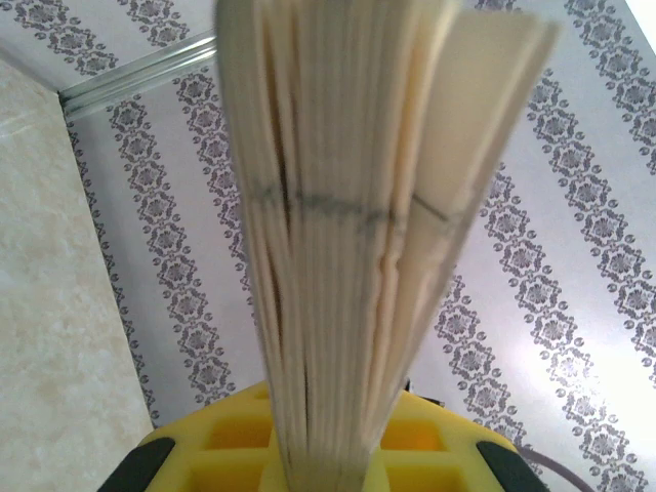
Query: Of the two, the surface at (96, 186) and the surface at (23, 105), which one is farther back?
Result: The surface at (96, 186).
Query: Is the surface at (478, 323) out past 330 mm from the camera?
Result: Yep.
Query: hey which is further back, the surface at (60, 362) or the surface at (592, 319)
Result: The surface at (592, 319).
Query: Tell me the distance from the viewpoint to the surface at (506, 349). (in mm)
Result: Around 625 mm.
